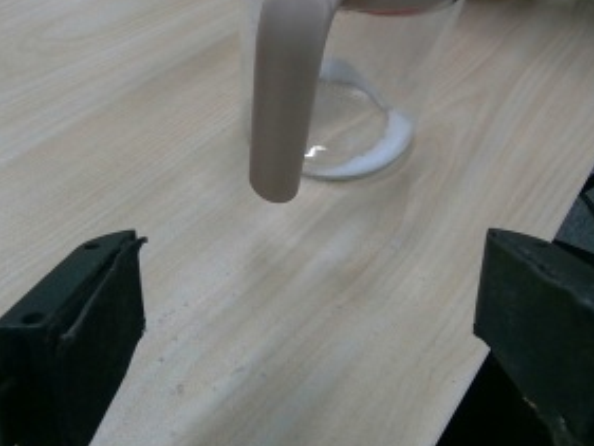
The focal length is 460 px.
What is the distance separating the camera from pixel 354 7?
130mm

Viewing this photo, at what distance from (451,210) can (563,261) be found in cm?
11.6

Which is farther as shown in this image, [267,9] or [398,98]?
[398,98]

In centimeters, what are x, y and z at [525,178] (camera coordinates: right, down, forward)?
(10.2, -2.0, 21.1)

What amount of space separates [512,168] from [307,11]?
14.3 cm

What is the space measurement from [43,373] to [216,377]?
8.5 cm

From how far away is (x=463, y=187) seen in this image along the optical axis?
0.20 metres

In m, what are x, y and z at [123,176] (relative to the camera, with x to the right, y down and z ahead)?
(-0.072, -0.019, 0.188)

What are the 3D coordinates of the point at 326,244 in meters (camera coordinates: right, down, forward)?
(0.011, 0.008, 0.178)

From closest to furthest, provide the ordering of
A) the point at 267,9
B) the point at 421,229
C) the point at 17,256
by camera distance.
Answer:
the point at 267,9 → the point at 17,256 → the point at 421,229

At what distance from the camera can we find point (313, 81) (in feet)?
0.41

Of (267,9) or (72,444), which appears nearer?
(72,444)

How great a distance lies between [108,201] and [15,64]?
0.11 metres

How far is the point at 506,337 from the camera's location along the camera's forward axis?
8.7cm

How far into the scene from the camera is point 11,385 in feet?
0.21

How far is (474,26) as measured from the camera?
0.29 metres

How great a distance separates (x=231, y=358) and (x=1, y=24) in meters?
0.23

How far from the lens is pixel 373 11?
13.4 centimetres

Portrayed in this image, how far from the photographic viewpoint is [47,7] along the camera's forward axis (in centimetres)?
25.7

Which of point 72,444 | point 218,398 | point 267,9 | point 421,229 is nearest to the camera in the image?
point 72,444

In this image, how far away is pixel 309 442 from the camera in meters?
0.14

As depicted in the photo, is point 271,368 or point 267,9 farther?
point 271,368

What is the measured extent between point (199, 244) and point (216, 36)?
0.14 m
